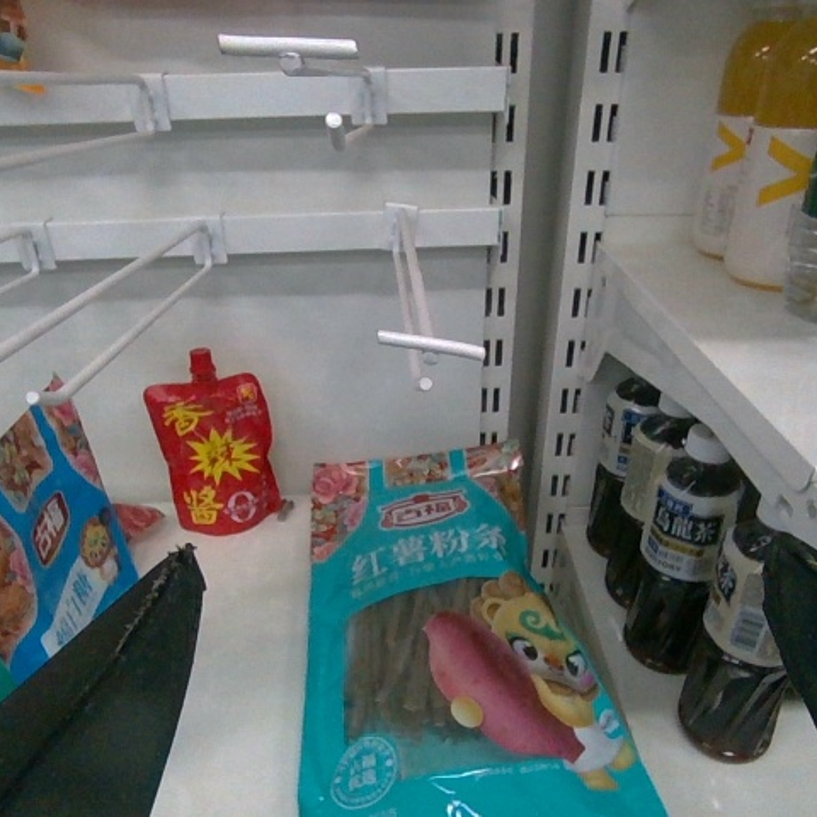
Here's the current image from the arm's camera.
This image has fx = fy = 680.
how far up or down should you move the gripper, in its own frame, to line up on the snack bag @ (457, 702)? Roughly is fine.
Down 28 cm.
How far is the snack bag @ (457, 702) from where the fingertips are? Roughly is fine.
34 cm.
